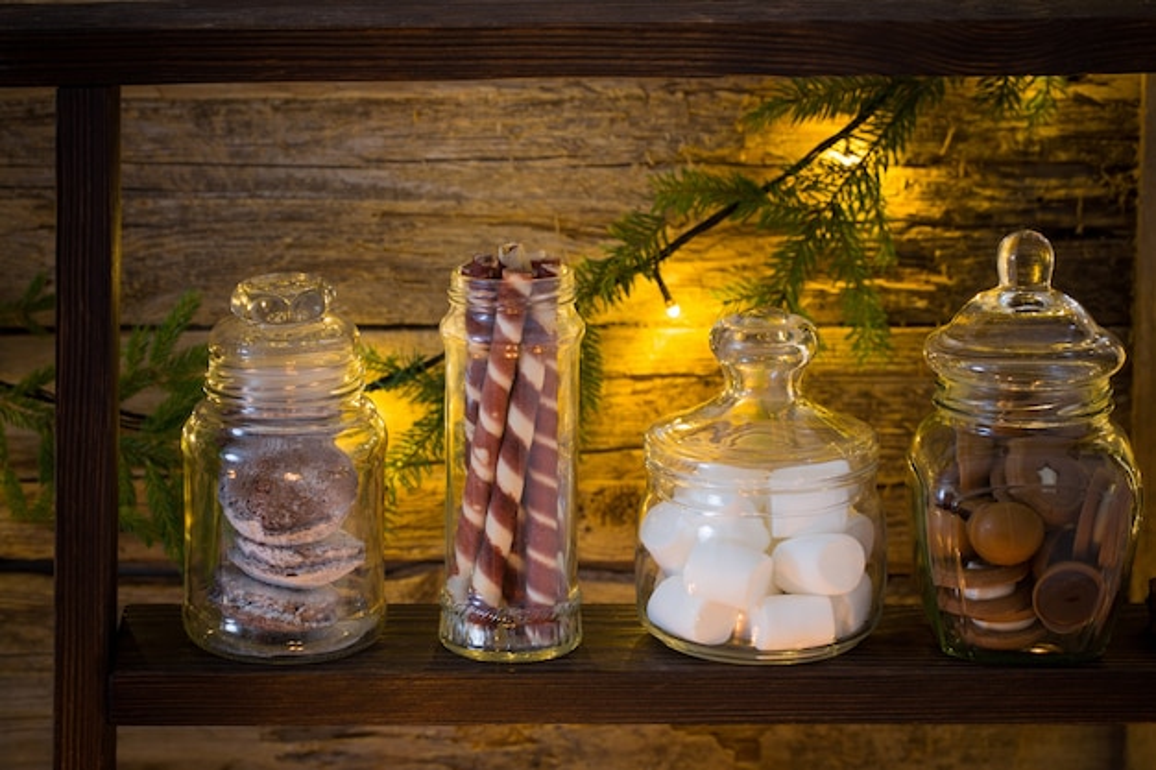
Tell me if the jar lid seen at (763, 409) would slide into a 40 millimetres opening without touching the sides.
No.
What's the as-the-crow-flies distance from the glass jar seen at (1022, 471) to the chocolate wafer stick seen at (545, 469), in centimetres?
About 20.6 centimetres, straight-line.
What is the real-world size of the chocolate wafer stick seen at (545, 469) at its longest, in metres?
Probably 0.139 metres.
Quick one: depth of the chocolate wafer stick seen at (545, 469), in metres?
I'd estimate 1.078 metres.
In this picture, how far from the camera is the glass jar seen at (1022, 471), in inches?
Looks like 41.4 inches.
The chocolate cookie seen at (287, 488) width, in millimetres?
About 59 millimetres across.
